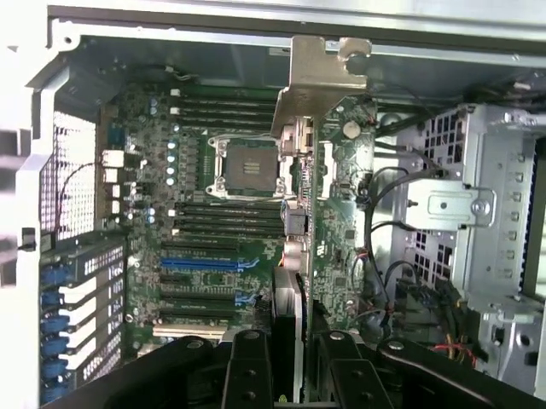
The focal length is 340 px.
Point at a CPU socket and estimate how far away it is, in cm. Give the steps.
Pixel: (251, 170)
Endpoints: (215, 166), (289, 168)
Size in the image = √((289 − 215)² + (168 − 166)²) = 74 px
Actual size ≈ 8.6 cm
Distance = focal length × actual size / size in the image = 340 × 8.6 / 74 = 39.5 cm
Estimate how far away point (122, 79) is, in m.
0.343
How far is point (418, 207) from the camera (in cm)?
32.0
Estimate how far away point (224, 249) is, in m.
0.394
